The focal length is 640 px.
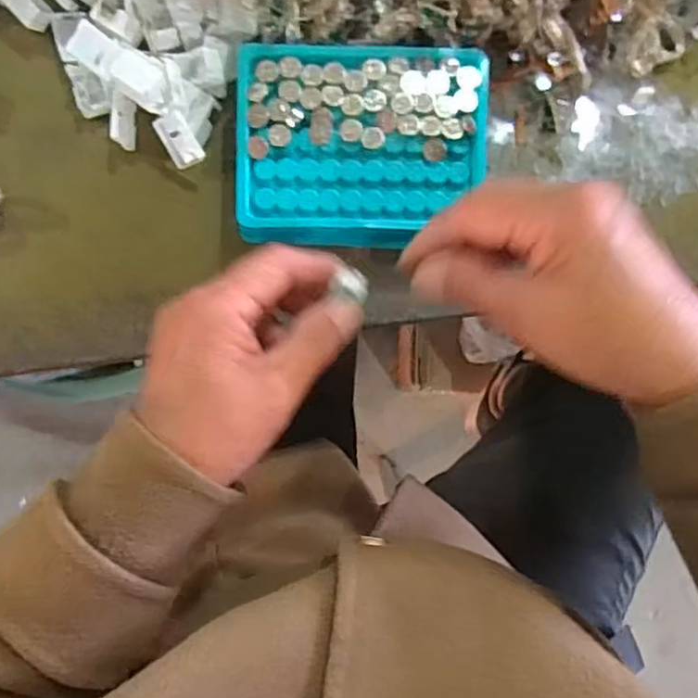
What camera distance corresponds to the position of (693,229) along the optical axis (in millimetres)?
395

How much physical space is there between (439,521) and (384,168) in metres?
0.222

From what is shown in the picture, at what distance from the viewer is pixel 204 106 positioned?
0.365 metres

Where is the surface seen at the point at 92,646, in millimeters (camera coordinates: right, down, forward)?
(-105, 122, 240)

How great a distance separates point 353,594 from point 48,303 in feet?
0.789

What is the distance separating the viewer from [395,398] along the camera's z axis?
1.069m

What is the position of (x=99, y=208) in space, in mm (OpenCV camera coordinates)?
(-143, -76, 371)

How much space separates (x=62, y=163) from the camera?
0.373 meters

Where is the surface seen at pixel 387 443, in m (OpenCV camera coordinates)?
(0.063, 0.171, 1.068)

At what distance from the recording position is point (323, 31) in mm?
366

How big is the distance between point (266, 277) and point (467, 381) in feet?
2.137

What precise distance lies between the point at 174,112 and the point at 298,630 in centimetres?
27.3

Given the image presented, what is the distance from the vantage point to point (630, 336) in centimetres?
24.9

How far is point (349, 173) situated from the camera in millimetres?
353

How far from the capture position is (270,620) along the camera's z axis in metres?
0.231

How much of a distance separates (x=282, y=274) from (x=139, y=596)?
0.152 meters

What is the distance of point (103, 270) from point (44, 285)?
0.112 feet

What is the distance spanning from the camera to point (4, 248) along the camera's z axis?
1.192ft
